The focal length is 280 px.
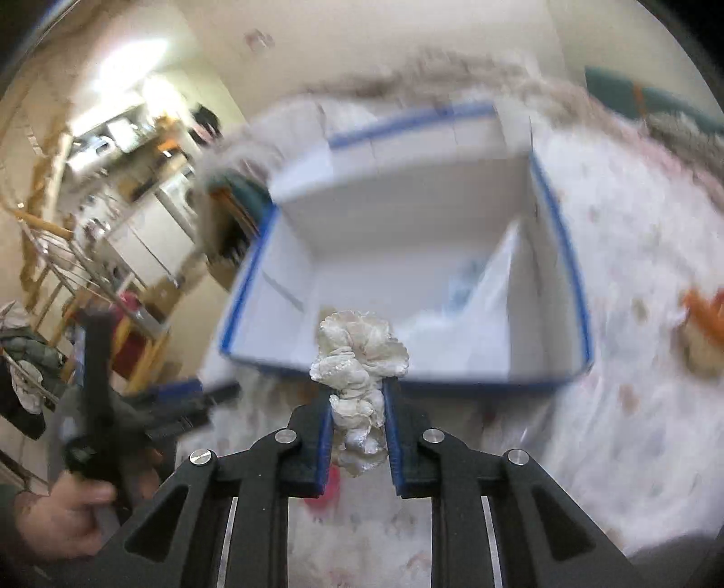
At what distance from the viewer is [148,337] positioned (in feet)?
4.39

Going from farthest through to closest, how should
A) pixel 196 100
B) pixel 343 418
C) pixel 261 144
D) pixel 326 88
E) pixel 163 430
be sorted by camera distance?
pixel 196 100, pixel 326 88, pixel 261 144, pixel 163 430, pixel 343 418

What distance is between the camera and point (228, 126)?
2702 mm

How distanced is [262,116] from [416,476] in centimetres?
133.0

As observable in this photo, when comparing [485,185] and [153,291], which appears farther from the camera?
[153,291]

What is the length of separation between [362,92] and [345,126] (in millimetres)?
606

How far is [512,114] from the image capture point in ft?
0.88

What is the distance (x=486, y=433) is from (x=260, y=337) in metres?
0.27

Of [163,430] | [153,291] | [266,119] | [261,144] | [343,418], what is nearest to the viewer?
[343,418]

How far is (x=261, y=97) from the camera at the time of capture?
131.8 cm

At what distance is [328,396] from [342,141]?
545 mm

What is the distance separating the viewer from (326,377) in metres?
0.11

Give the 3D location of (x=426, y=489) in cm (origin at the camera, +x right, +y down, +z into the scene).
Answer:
(1.9, 4.9, 6.5)

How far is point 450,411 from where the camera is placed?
254 mm

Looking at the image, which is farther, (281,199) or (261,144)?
(261,144)

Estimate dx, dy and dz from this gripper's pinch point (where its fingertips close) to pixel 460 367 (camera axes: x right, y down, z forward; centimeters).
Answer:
(8.3, 0.8, 9.0)

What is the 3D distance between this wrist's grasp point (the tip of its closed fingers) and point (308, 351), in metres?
0.25

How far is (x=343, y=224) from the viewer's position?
15.33 inches

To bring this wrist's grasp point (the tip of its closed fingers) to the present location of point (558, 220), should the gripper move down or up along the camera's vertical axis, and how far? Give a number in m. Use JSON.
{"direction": "up", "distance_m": 0.114}

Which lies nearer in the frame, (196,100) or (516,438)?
(516,438)

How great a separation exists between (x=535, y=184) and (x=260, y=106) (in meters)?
1.88

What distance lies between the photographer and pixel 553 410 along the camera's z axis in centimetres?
20.6

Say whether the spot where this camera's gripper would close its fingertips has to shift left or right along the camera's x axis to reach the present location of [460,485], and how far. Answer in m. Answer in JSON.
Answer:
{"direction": "right", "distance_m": 0.024}

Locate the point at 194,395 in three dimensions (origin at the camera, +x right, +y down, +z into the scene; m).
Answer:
(-0.127, 0.062, 0.180)

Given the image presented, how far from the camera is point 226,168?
0.56 metres

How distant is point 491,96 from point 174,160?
3083mm

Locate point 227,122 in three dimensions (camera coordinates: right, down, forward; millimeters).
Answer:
(-1713, -2485, 2687)
